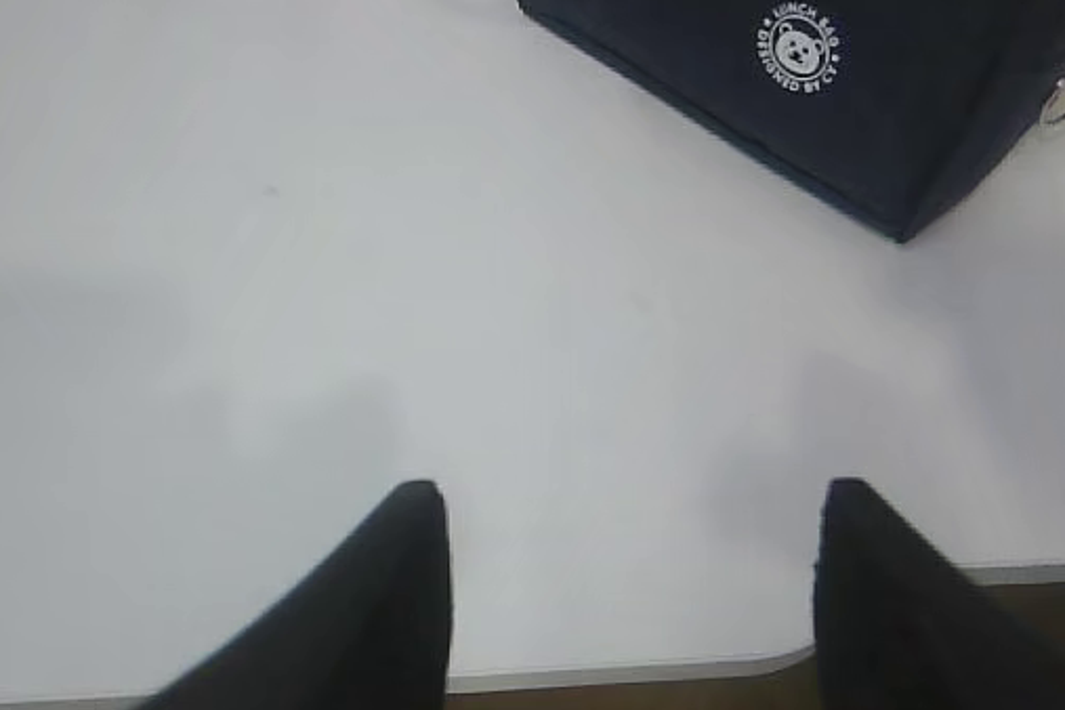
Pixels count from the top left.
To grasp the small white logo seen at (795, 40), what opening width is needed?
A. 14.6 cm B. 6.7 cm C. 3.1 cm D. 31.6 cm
C.
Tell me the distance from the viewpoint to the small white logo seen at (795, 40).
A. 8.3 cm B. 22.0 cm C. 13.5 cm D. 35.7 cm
D.
